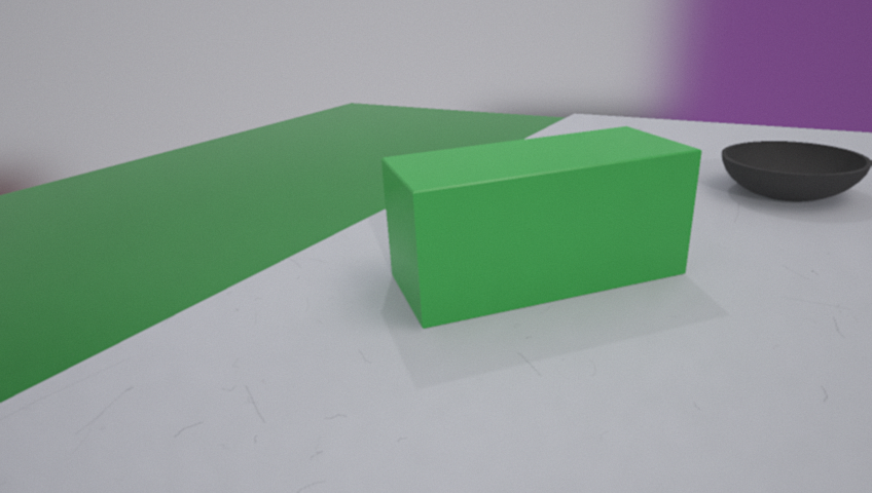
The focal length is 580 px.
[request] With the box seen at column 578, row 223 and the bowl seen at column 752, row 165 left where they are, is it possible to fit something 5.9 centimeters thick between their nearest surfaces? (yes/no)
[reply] yes
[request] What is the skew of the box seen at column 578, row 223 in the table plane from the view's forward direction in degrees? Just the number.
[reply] 74
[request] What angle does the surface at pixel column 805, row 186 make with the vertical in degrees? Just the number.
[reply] 28
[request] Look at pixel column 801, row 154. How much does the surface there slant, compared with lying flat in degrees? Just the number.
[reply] 64
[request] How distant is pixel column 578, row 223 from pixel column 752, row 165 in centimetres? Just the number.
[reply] 25.1
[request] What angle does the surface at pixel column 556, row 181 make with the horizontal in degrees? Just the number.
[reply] 90
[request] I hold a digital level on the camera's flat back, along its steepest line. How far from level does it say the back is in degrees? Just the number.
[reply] 66
